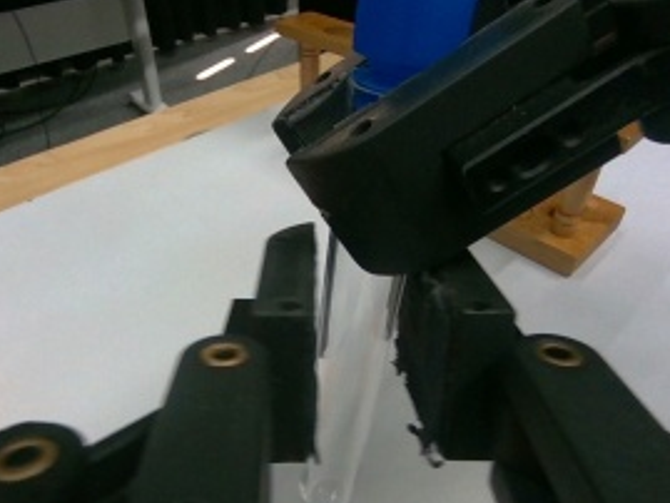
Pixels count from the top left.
which one is more distant pixel (x=397, y=130) or pixel (x=138, y=190)
Format: JSON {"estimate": "pixel (x=138, y=190)"}
What is the range offset of pixel (x=315, y=108) behind pixel (x=476, y=83), in centimeters? Format: JSON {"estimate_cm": 2.7}
Say the depth of pixel (x=175, y=227). Use centimeters. Format: JSON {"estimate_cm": 33.1}
What's the camera depth reading for pixel (x=202, y=150), in centimeters? Format: JSON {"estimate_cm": 40.2}
Let me check the distance from pixel (x=202, y=150) to pixel (x=315, y=108). Use centimeters. Format: JSON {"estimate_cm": 33.1}
depth of pixel (x=235, y=56)
Use centimeters. Format: JSON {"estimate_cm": 224.0}
Find the distance between pixel (x=235, y=56) and pixel (x=138, y=190). Use centimeters. Format: JSON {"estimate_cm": 205.4}
